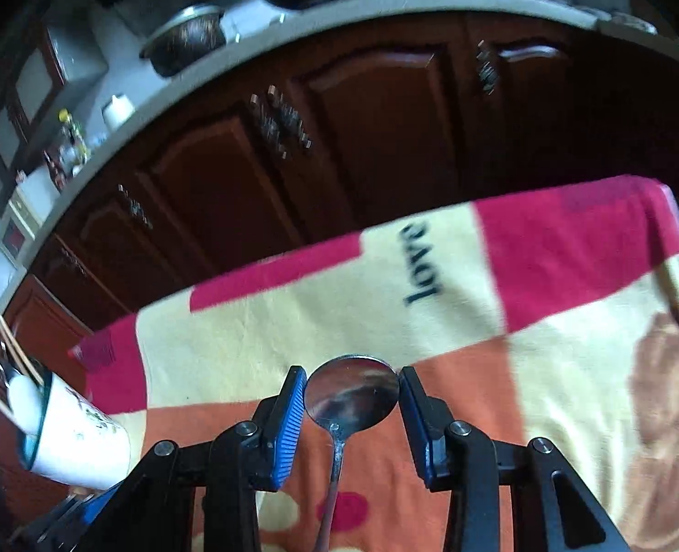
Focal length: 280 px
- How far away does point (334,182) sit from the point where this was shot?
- 58.8 centimetres.
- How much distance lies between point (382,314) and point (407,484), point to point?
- 11.4 centimetres.
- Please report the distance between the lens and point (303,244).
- 70.3 centimetres.
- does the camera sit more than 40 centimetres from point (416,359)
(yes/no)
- No.
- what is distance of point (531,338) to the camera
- 15.3 centimetres.
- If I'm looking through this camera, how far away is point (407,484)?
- 13.1 centimetres.
